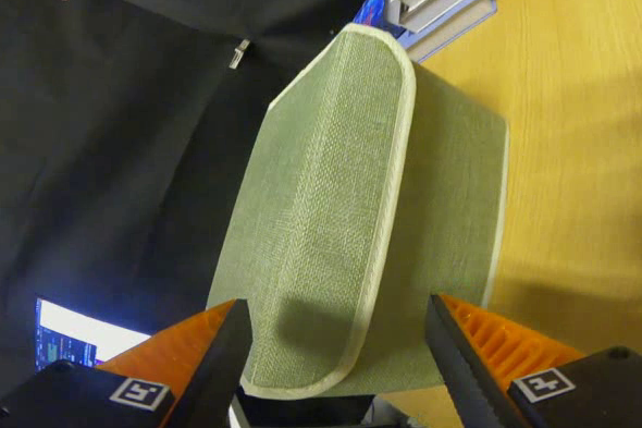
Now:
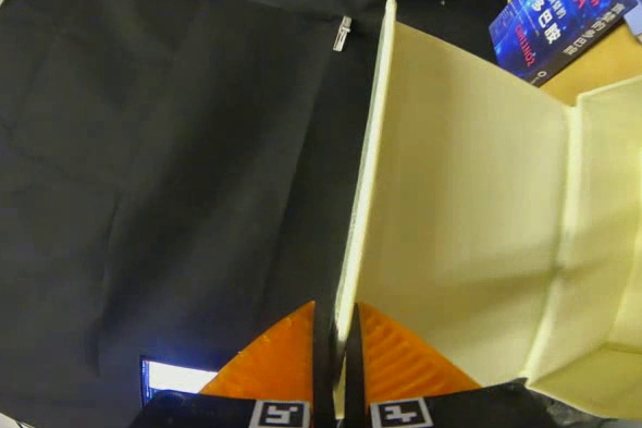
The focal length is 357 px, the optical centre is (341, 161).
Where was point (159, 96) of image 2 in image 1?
[88, 90]
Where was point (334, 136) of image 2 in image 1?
[215, 137]
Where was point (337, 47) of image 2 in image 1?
[233, 65]
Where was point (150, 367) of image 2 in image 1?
[42, 306]
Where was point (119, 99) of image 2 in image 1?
[59, 89]
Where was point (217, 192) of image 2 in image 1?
[115, 170]
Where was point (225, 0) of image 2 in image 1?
[154, 16]
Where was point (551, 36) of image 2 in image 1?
hidden
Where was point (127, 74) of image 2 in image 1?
[69, 69]
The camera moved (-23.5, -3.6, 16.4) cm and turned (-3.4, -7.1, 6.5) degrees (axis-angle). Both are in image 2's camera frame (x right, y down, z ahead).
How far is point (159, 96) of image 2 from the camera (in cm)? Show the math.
Same point in image 1: (88, 90)
Lens distortion: too large to triangulate
Estimated depth ≈ 76.0 cm
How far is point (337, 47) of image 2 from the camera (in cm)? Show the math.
Same point in image 1: (233, 65)
Lens distortion: too large to triangulate
Estimated depth ≈ 89.2 cm
